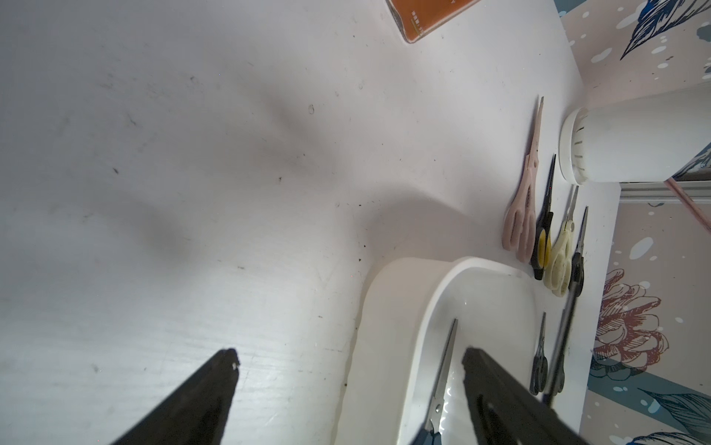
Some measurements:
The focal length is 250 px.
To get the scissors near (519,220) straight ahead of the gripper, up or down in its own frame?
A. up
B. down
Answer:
B
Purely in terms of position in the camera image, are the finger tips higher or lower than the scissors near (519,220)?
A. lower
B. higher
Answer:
A
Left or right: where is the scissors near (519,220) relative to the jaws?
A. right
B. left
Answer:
A
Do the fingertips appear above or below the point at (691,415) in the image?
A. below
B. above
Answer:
B
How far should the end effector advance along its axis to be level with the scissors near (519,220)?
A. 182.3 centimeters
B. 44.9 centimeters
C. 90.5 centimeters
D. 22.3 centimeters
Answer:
D
